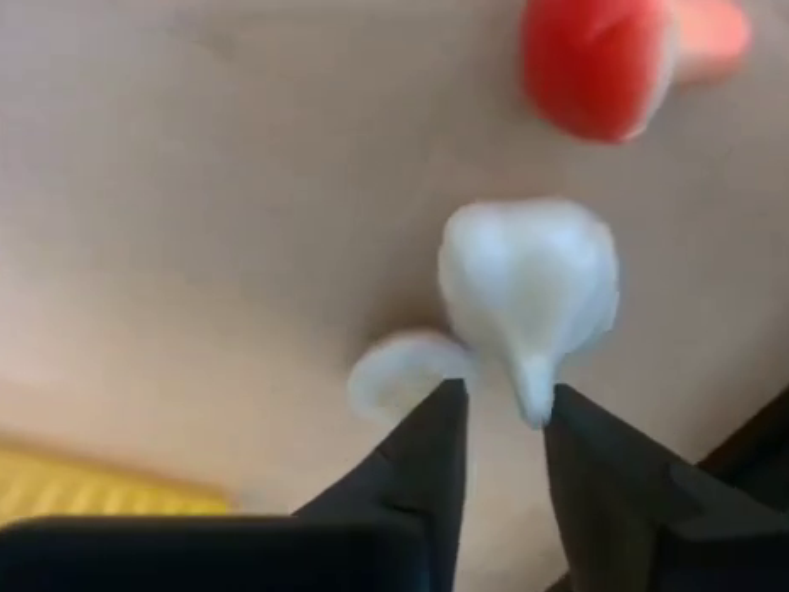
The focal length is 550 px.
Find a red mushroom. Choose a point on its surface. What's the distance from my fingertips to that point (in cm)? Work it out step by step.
Where the fingertips would meet: pixel (514, 403), depth ≈ 10.9 cm
Red mushroom: pixel (609, 50), depth ≈ 7.4 cm
Ahead = object depth - fingertip depth = 7.4 - 10.9 = -3.5 cm
Right of the fingertips ≈ 0.9 cm
Down from the fingertips ≈ -5.3 cm
Total distance = √(ahead² + right² + down²) = √((-3.5)² + 0.9² + (-5.3)²) = 6.4 cm
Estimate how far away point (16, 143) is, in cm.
9.8
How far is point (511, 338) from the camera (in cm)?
9.6
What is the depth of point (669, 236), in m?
0.118
